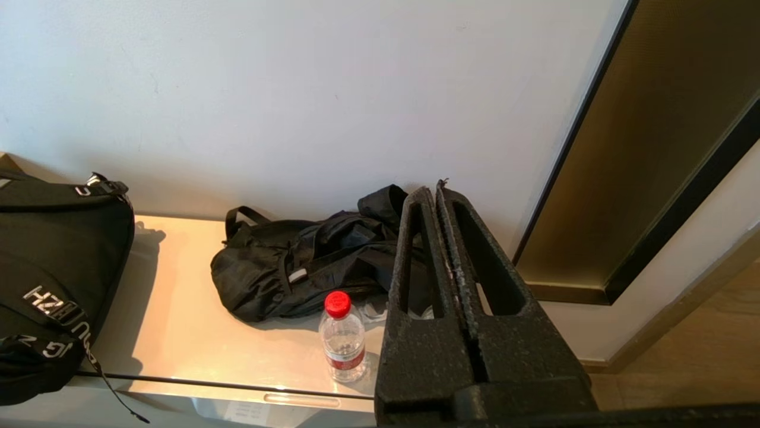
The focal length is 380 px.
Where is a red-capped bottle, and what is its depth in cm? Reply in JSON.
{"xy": [341, 327], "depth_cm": 49.8}
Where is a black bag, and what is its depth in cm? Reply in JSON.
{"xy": [67, 223], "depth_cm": 61.2}
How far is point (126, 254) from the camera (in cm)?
68.0
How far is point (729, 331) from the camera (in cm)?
158.4
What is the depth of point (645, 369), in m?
1.49
